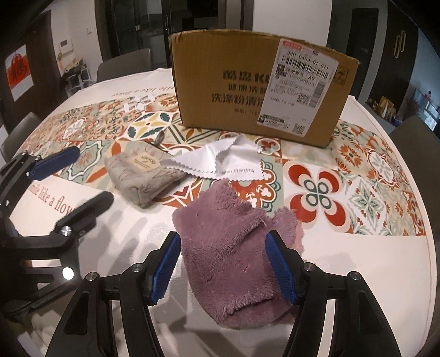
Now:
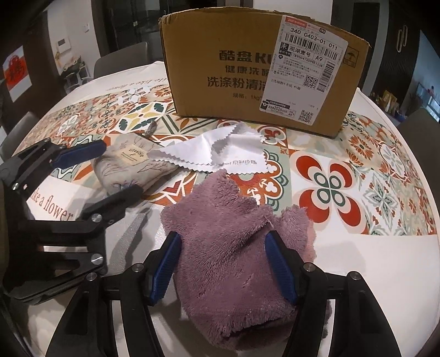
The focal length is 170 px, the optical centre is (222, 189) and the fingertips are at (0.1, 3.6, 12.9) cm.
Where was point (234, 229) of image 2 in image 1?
[234, 227]
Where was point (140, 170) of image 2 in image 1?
[154, 176]
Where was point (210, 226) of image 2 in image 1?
[214, 226]
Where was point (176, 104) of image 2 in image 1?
[183, 116]
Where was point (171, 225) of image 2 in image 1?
[180, 225]
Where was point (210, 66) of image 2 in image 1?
[214, 84]
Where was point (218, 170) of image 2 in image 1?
[221, 178]
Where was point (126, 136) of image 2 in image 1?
[136, 144]
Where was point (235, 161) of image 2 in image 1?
[235, 169]
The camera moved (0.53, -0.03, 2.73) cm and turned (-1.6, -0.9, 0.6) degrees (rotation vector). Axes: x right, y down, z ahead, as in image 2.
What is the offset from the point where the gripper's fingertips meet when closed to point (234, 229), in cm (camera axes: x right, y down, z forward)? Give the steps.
Same point in image 1: (234, 227)
Lens distortion: small
With the camera's turn undone = (234, 227) rotated by (1.6, 0.9, -0.6) degrees = (237, 222)
Disparity in y = 222 - 229 = -7 px, too small to triangulate
Depth by eye: about 10.9 cm
Right of the camera = (x - centre x) * depth / focal length = (234 - 222) * 10.9 / 170 = 0.8 cm
Down from the camera = (y - centre y) * depth / focal length = (229 - 189) * 10.9 / 170 = 2.6 cm
From the fingertips = (right, down, depth) - fingertips = (0.8, 2.6, 10.9) - (0.1, 3.6, 12.9) = (0.7, -1.0, -2.0) cm
If I closed now, would that point be between the fingertips? maybe
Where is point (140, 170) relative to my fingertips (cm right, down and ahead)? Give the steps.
Same point in image 1: (154, 176)
Lens distortion: too large to triangulate
Depth by eye: about 13.3 cm
Right of the camera: about -7.0 cm
Down from the camera: about -1.6 cm
From the fingertips = (right, down, depth) - fingertips = (-7.0, -1.6, 13.3) - (0.1, 3.6, 12.9) = (-7.1, -5.2, 0.4) cm
If I closed now, would that point be between the fingertips? no
